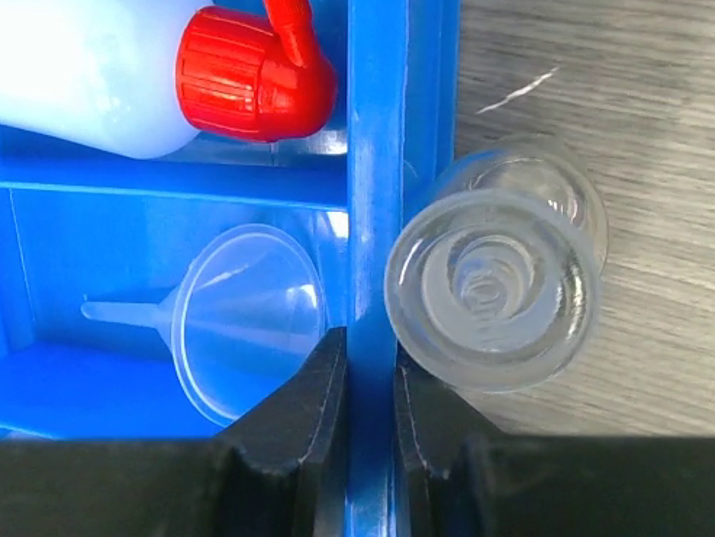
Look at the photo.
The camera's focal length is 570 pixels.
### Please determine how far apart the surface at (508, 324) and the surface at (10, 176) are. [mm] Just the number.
157

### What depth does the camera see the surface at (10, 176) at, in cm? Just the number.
17.5

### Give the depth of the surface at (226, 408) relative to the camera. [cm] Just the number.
18.0

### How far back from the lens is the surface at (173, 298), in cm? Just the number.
21.7

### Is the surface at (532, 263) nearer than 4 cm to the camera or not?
no

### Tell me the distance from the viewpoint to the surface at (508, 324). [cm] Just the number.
9.9

